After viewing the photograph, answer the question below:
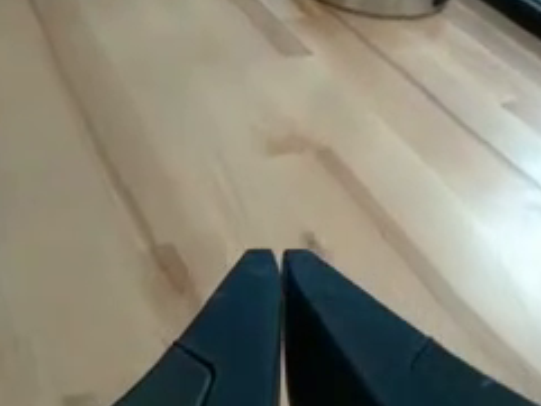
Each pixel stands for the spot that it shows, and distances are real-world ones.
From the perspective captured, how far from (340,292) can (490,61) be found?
18.04 inches

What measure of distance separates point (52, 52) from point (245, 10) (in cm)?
15.2

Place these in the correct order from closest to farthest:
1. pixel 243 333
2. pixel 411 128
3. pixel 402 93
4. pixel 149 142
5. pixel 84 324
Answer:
pixel 243 333
pixel 84 324
pixel 149 142
pixel 411 128
pixel 402 93

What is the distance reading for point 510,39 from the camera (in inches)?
21.48

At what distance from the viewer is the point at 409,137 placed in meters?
0.423

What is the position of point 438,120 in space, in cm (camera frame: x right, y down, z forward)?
(10.0, -5.0, 44.0)

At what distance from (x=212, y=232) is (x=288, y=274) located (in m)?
0.242

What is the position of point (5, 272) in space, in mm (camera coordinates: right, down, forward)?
(-111, 29, 300)

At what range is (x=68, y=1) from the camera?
0.501 metres

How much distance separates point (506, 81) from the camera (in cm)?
49.0

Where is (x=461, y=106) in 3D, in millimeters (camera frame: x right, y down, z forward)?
(118, -60, 458)

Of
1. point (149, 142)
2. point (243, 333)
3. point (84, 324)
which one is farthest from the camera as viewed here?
point (149, 142)

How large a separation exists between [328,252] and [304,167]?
0.064 m

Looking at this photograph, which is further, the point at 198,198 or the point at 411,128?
the point at 411,128

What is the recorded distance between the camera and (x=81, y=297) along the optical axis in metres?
0.296

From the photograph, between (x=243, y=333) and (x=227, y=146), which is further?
(x=227, y=146)

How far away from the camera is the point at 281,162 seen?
0.387m

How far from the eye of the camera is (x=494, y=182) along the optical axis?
398 mm

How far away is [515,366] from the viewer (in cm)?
30.2

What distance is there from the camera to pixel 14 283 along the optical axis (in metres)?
0.296

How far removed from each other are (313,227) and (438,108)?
0.489ft

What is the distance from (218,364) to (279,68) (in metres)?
0.407

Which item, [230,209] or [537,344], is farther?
[230,209]
